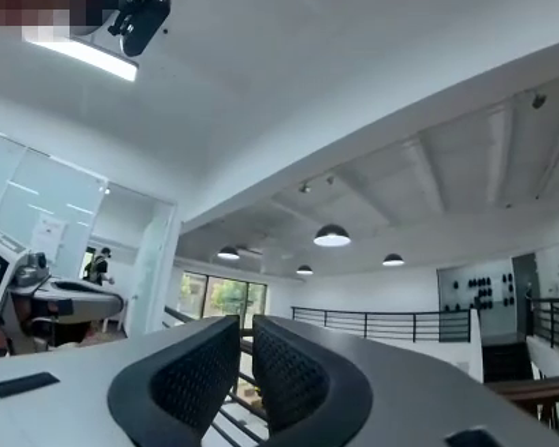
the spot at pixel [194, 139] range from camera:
2.9 m.
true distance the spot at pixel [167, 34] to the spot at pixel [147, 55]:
0.4 m.
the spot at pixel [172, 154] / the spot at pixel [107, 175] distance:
1.0 m.
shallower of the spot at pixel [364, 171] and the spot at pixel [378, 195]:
The spot at pixel [364, 171].
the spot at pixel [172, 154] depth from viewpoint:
2.7 m.
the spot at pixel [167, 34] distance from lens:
1.6 m.
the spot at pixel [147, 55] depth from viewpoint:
1.7 m.
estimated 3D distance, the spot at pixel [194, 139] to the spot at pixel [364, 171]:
3.2 m.
